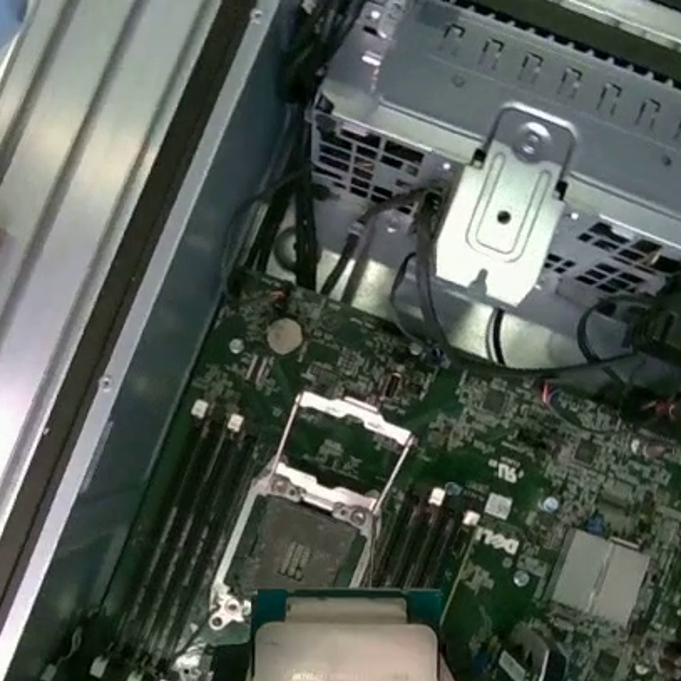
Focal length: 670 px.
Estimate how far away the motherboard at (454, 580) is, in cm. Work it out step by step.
True size ≈ 30.6 cm
Opposite edges: (148, 483), (674, 650)
Apparent size = √((674 - 148)² + (650 - 483)²) = 552 px
Distance = focal length × true size / apparent size = 670 × 30.6 / 552 = 37.1 cm
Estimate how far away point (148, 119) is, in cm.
40.3
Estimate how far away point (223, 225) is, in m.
0.32
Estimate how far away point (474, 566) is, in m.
0.37
